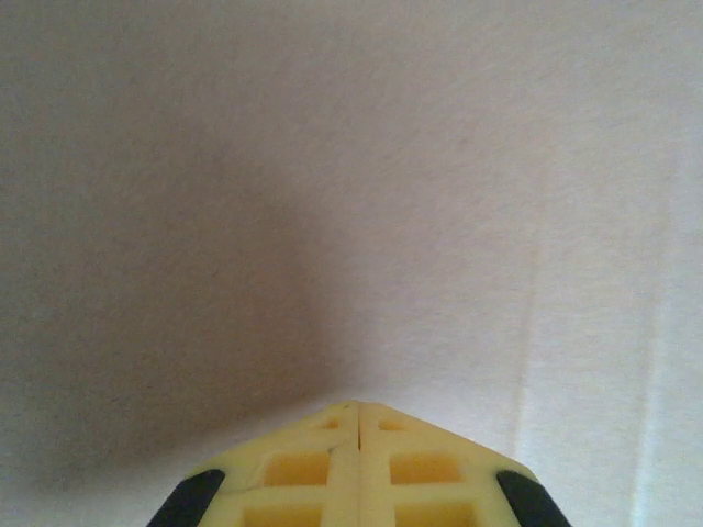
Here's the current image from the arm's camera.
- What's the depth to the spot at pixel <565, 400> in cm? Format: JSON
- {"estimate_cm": 13}
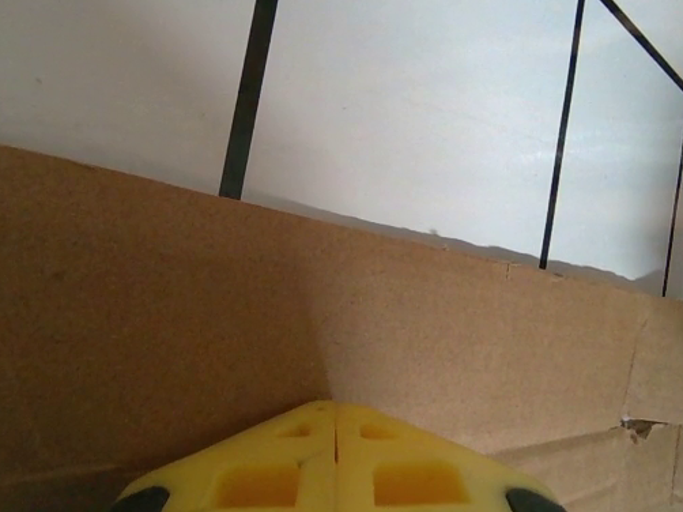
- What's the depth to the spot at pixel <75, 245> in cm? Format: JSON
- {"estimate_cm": 7}
